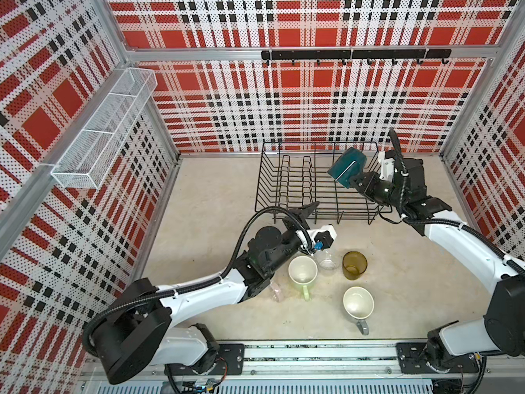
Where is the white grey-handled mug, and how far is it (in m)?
(358, 302), 0.851 m
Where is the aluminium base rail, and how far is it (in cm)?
(275, 372), 74.6 cm
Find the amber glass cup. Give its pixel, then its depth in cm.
(354, 264), 90.1 cm
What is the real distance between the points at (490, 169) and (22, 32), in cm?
133.1
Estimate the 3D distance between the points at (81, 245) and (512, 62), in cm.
135.2
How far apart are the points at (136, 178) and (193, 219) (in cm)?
24.0
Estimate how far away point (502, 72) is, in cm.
93.4
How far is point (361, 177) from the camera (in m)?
0.800
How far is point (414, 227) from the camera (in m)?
0.630
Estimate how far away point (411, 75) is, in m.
1.001
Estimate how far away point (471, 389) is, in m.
0.695
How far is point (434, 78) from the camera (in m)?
1.005
